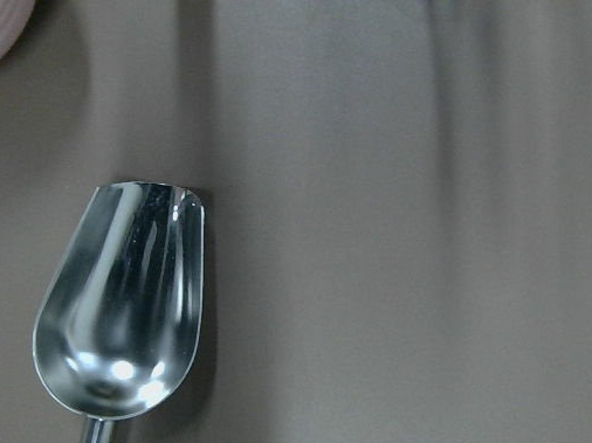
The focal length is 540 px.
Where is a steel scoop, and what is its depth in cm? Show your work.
Pixel: (123, 304)
Edges: (32, 335), (169, 397)
Size in pixels = √((169 - 32)² + (397 - 335)²) = 150 px
Real size ≈ 7.6 cm
Distance = focal length × real size / size in pixels = 540 × 7.6 / 150 = 27.4 cm
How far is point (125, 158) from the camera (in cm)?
31.1
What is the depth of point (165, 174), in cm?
30.9
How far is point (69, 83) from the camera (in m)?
0.316
